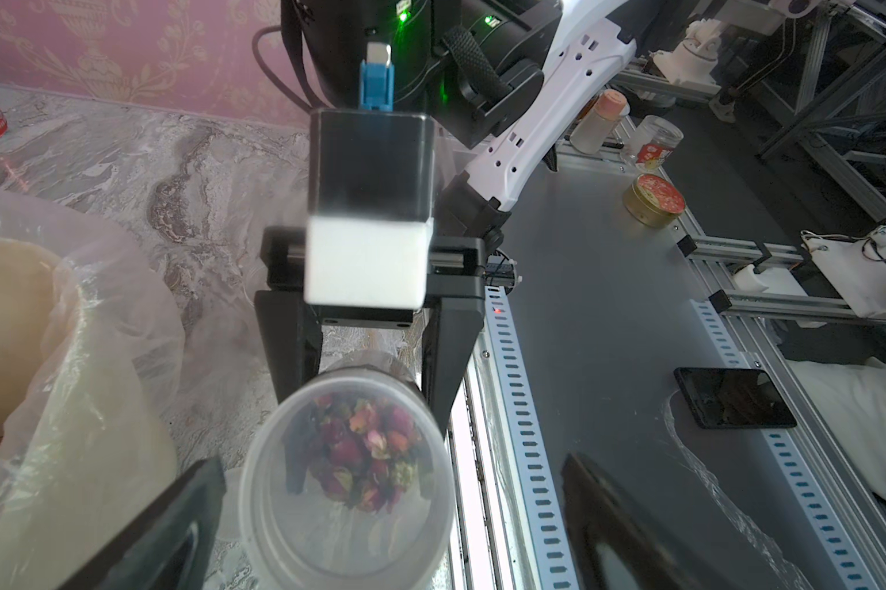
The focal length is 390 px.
Q: Between the white block located at (x=366, y=263) and the green lamp located at (x=403, y=15), which sits closer to the tool tip?
A: white block
